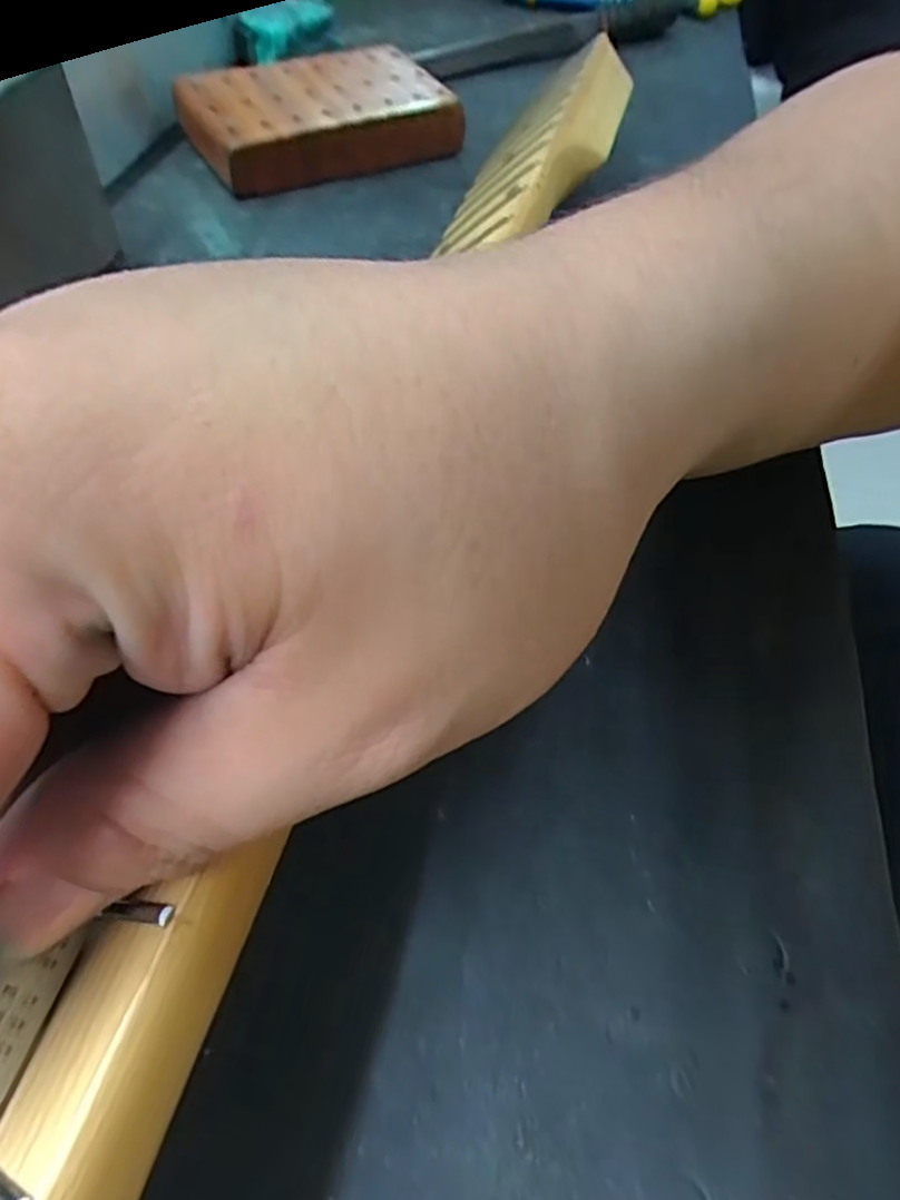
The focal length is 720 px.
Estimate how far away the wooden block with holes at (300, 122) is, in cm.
35.1
